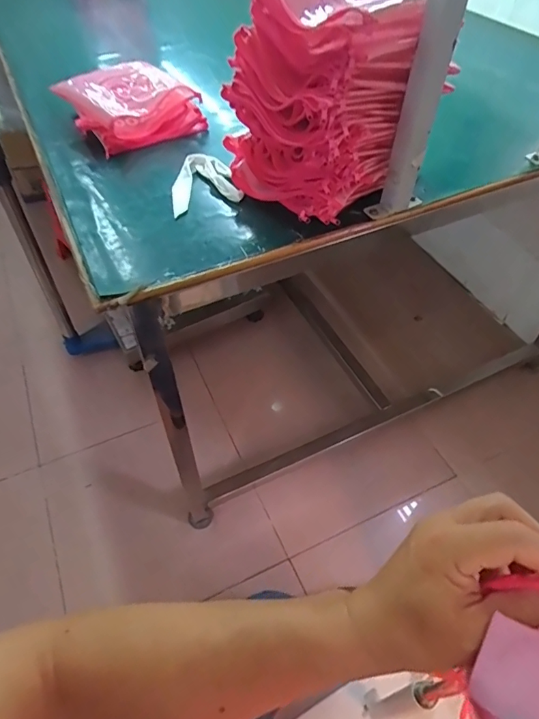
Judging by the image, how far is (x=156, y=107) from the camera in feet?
2.775

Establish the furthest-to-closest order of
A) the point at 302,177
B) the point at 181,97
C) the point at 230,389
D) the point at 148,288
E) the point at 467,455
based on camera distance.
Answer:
the point at 230,389, the point at 467,455, the point at 181,97, the point at 302,177, the point at 148,288

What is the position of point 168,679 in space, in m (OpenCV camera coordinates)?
(-0.062, 0.195, 0.287)

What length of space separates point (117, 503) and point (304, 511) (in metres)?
0.503

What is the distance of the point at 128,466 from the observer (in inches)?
50.38

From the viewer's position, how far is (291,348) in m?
1.721

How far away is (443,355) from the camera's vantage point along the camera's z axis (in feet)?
5.680

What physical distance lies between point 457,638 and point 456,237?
1733 millimetres

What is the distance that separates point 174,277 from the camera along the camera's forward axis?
1.946ft

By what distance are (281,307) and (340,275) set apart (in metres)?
0.237

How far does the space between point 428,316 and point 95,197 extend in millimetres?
1299

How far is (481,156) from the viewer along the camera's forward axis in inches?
61.31

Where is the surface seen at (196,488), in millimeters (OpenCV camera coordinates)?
(-177, 315, 1146)

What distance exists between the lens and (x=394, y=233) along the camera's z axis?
158.5 centimetres

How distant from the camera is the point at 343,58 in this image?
513mm

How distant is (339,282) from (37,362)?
1061mm

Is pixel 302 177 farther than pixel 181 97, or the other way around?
pixel 181 97

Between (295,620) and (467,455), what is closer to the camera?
(295,620)

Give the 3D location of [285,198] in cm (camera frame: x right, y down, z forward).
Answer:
(2.3, -23.1, 67.4)

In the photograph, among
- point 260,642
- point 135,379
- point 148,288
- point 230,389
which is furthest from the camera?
point 230,389

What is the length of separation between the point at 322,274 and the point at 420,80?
3.462 ft

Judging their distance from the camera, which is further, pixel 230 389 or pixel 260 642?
pixel 230 389

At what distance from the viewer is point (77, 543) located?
129.0 centimetres
